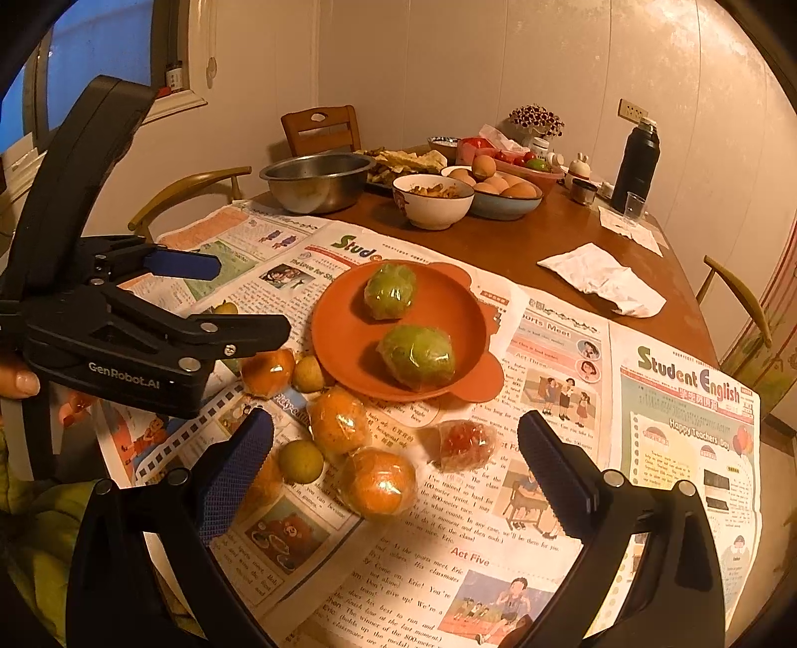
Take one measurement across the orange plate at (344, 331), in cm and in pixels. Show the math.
Physical size ≈ 13.9 cm
Edge pixels: (311, 330), (496, 330)
Size in pixels = 496 − 311 = 185 px
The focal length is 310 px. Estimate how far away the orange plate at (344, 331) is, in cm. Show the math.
Distance = focal length × physical size / size in pixels = 310 × 13.9 / 185 = 23.3 cm
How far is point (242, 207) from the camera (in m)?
0.469
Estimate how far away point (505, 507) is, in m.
0.152
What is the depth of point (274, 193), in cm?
40.5
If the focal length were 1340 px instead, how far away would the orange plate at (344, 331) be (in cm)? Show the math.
Distance = focal length × physical size / size in pixels = 1340 × 13.9 / 185 = 100.7 cm
